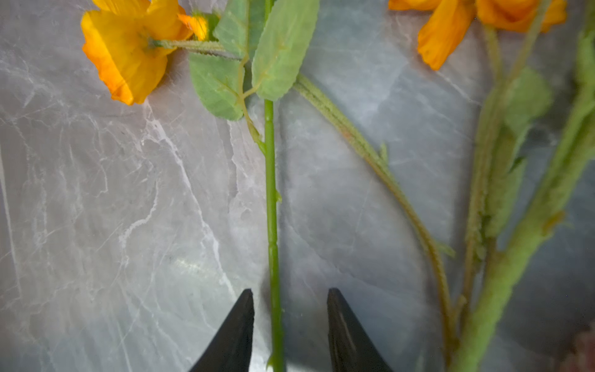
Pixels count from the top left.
The depth of the surface at (399, 121) is 10 centimetres.
The z-distance from the camera to the surface at (51, 274) is 13 centimetres.
The range from the camera to the surface at (100, 265) is 13 centimetres.
